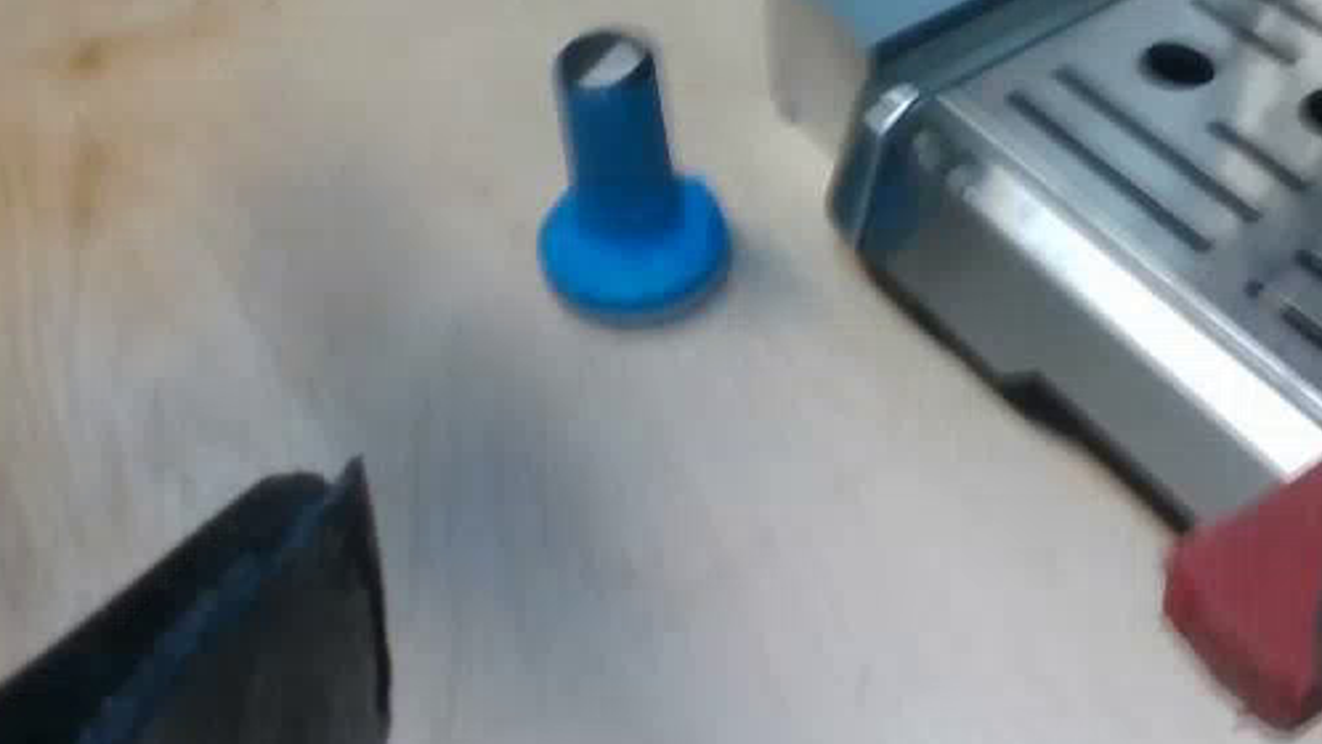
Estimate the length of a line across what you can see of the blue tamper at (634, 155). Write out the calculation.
Real span ~ 7.4 cm
Edge pixels: (634, 38), (634, 322)
Span in pixels = 322 - 38 = 284 px
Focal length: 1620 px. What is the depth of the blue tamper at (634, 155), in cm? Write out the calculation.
Distance = focal length * real span / span in pixels = 1620 * 7.4 / 284 = 42.2 cm
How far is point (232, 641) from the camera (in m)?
0.082
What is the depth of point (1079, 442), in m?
0.390
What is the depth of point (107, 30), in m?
0.518
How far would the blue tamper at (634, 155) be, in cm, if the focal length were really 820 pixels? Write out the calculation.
Distance = focal length * real span / span in pixels = 820 * 7.4 / 284 = 21.4 cm
